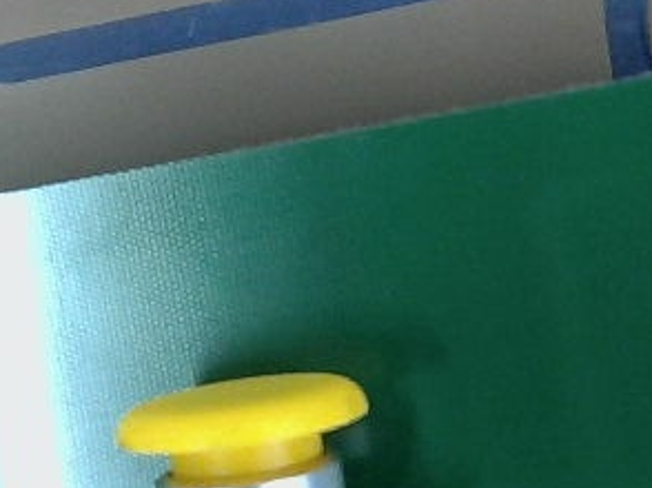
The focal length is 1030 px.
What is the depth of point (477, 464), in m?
0.176
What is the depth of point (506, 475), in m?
0.175
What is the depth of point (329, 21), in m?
0.248
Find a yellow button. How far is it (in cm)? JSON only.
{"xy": [253, 429], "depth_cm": 15.4}
